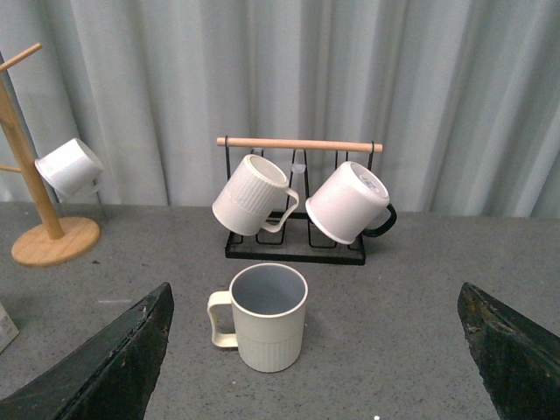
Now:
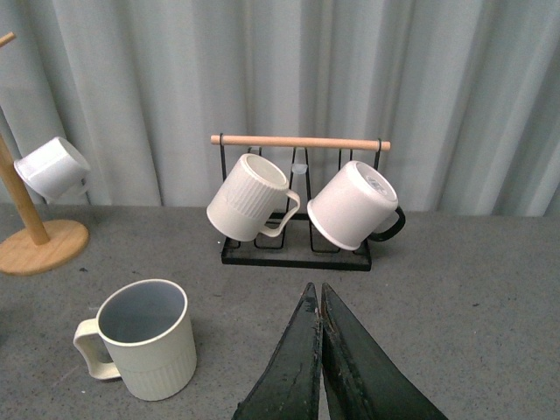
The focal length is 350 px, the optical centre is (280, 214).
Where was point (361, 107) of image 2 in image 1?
[357, 112]
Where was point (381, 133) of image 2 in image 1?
[376, 136]
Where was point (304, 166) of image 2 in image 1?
[303, 166]
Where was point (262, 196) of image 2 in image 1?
[263, 193]
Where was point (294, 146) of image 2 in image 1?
[294, 148]
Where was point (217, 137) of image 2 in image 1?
[222, 139]
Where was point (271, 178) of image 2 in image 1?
[272, 177]
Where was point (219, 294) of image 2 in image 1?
[223, 284]
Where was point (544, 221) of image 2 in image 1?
[530, 222]
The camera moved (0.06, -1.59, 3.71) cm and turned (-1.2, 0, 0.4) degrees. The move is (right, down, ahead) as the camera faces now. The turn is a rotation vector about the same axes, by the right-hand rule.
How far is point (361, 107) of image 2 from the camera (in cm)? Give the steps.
Match in image 1: (357, 112)
Lens distortion: small
With the camera's turn undone = (357, 112) rotated by (1.2, 0, -0.4) degrees = (357, 103)
Disparity in x = 357 − 361 = -4 px, too small to triangulate
Depth ≈ 57.8 cm
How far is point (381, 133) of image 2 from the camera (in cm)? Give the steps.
Match in image 1: (376, 136)
Lens distortion: small
With the camera's turn undone = (376, 136) rotated by (1.2, 0, -0.4) degrees = (376, 128)
Disparity in x = 376 − 381 = -5 px, too small to triangulate
Depth ≈ 61.7 cm
